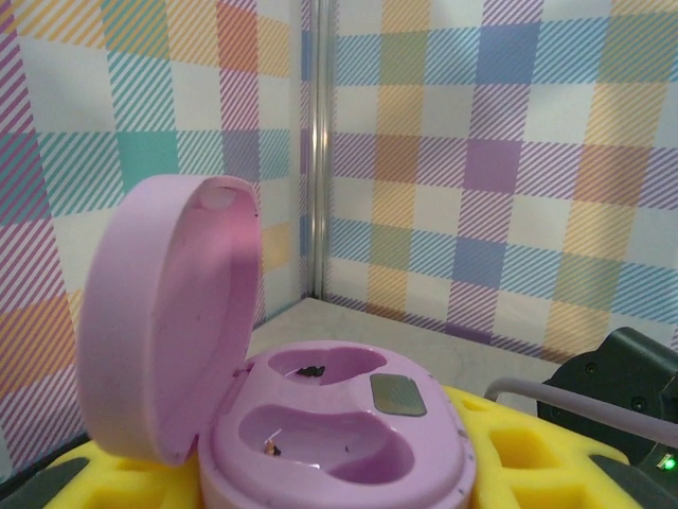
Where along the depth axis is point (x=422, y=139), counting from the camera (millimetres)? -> 766 mm
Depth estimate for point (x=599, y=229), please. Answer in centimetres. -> 66.2 cm
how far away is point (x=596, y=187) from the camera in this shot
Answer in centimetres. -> 64.9 cm
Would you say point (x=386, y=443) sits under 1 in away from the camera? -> Nope
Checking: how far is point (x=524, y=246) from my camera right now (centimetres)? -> 72.4 cm
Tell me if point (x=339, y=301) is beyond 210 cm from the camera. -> Nope
